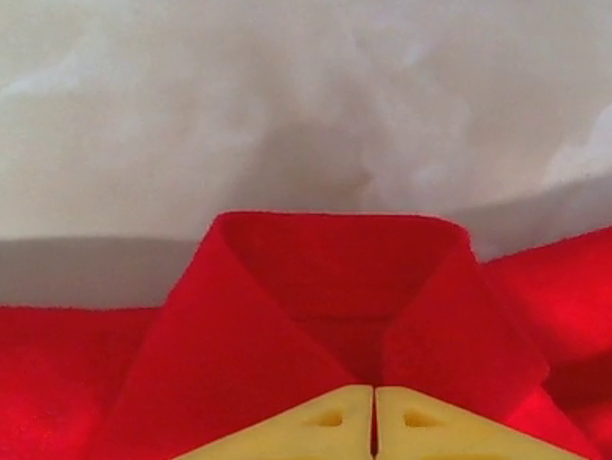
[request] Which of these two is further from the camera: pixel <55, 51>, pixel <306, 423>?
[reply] pixel <55, 51>
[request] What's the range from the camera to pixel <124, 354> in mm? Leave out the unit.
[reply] 117
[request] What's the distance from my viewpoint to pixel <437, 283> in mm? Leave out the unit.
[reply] 115
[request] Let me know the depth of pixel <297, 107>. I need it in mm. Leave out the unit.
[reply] 129
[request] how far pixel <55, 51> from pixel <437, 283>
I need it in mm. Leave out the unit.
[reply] 85
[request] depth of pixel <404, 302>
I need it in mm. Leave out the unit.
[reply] 121
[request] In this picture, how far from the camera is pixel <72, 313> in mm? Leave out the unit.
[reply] 121
